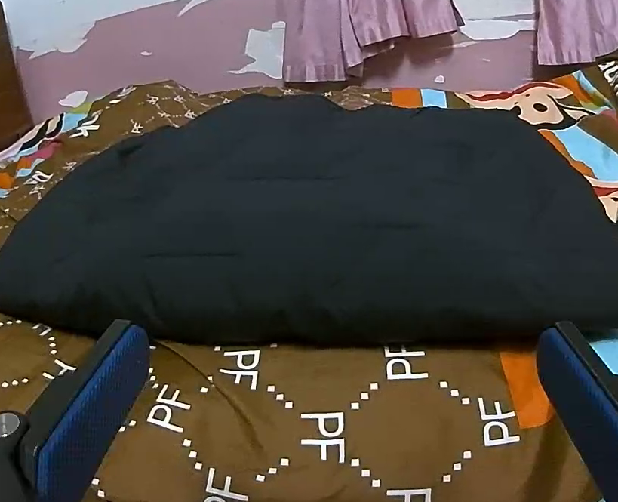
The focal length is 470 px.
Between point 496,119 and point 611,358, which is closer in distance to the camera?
point 611,358

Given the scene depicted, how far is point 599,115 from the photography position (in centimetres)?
83.4

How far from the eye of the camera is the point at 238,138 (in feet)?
1.28

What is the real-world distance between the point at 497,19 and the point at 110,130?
1.09 metres

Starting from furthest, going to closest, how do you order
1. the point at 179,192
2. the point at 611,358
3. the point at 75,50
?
the point at 75,50 → the point at 179,192 → the point at 611,358

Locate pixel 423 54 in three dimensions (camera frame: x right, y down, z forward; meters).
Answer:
(0.325, -0.556, 1.208)

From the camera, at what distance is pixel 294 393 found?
11.11 inches

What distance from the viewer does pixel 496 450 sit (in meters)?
0.24

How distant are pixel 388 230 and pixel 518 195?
0.353 ft

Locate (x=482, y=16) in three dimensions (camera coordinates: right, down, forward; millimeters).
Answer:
(494, -664, 1134)

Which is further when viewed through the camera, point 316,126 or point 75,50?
point 75,50

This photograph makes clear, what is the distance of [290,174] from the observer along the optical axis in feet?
1.08

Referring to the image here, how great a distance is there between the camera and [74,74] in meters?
1.33

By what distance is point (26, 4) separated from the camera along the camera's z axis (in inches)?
47.78

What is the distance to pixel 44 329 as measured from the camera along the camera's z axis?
352mm

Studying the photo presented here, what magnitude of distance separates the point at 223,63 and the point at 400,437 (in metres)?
1.27

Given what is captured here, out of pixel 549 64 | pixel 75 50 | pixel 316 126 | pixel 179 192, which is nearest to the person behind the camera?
pixel 179 192

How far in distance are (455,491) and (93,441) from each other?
0.21 m

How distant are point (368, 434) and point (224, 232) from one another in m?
0.15

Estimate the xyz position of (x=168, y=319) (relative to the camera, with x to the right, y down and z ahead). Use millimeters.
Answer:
(-96, 48, 305)

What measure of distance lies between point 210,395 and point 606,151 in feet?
2.62

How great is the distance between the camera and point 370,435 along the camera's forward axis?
0.841 ft

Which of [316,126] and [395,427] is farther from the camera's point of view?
[316,126]
